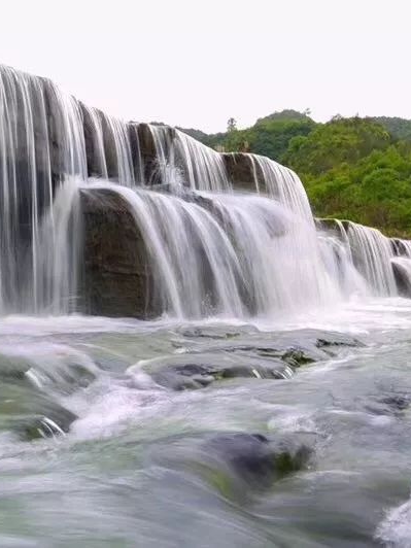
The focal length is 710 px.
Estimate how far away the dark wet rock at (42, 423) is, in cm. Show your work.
Endpoints: (15, 429), (76, 418)
Physical span ≈ 35.1 cm
Span in pixels = sqrt((76 - 15)^2 + (429 - 418)^2) = 62 px
Distance = focal length * physical span / span in pixels = 710 * 35.1 / 62 = 402.0 cm
